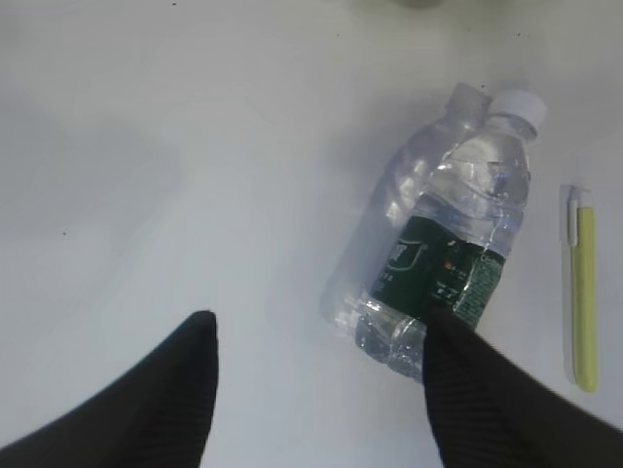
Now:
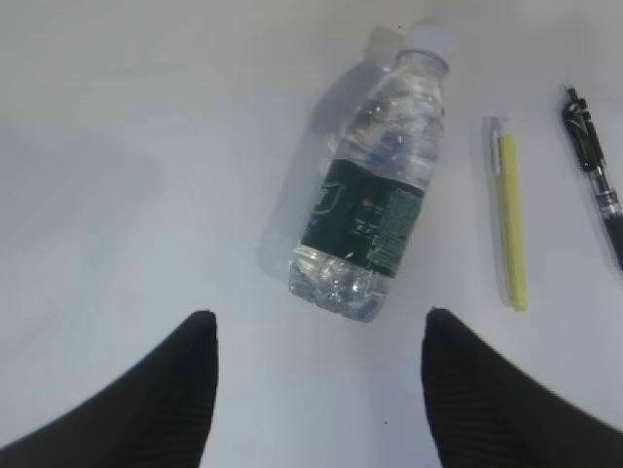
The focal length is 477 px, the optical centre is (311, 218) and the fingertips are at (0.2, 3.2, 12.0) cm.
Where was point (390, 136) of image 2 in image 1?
[475, 199]
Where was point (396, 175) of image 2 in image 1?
[479, 239]
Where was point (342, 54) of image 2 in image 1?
[423, 107]
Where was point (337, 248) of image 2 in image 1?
[414, 309]
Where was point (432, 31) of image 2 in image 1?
[524, 97]
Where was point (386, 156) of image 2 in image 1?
[470, 219]
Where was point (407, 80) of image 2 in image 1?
[494, 142]
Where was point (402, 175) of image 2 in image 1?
[486, 241]
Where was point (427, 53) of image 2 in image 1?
[517, 118]
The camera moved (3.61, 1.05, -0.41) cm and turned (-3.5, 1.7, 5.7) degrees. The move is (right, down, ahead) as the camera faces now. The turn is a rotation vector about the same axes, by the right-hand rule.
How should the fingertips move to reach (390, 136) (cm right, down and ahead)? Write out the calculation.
Same point in image 1: (475, 199)
Lens distortion: small
Without the rotation = (475, 199) rotated by (3.5, -1.7, -5.7) degrees = (456, 155)
Disparity in x = 456 - 390 = 66 px
Pixels from centre = 456 - 311 = 145 px
Depth = (focal length · move right - pixels from centre · move ahead) / disparity = (477 · 3.61 - 145 · (-0.41)) / 66 = (1721.97 - (-59.45)) / 66 = 1781.42 / 66 = 27.0 cm
Right of the camera = (x - centre x) · depth / focal length = (390 - 311) · 27.0 / 477 = 4.5 cm
Down from the camera = (y - centre y) · depth / focal length = (136 - 218) · 27.0 / 477 = -4.6 cm
From the fingertips = (right, down, depth) - fingertips = (4.5, -4.6, 27.0) - (0.2, 3.2, 12.0) = (4.3, -7.8, 15.0) cm
Between the fingers? no
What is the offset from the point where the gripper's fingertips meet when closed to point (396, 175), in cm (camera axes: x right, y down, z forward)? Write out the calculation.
Same point in image 1: (479, 239)
Lens distortion: small
Without the rotation = (479, 239) rotated by (3.5, -1.7, -5.7) degrees = (463, 194)
Disparity in x = 463 - 396 = 67 px
Pixels from centre = 463 - 311 = 152 px
Depth = (focal length · move right - pixels from centre · move ahead) / disparity = (477 · 3.61 - 152 · (-0.41)) / 67 = (1721.97 - (-62.32)) / 67 = 1784.29 / 67 = 26.6 cm
Right of the camera = (x - centre x) · depth / focal length = (396 - 311) · 26.6 / 477 = 4.7 cm
Down from the camera = (y - centre y) · depth / focal length = (175 - 218) · 26.6 / 477 = -2.4 cm
From the fingertips = (right, down, depth) - fingertips = (4.7, -2.4, 26.6) - (0.2, 3.2, 12.0) = (4.5, -5.6, 14.6) cm
Between the fingers? no
